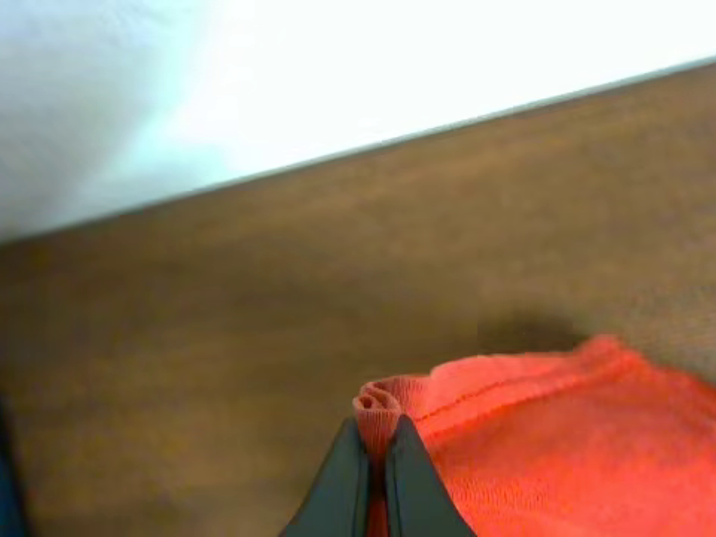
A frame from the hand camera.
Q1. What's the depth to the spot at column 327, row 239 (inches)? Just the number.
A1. 9.7

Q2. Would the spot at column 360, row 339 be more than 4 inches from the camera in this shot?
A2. Yes

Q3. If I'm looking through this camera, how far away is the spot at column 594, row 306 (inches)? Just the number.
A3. 8.3

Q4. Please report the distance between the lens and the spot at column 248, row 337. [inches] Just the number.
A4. 9.5

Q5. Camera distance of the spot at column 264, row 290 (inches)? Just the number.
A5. 9.6

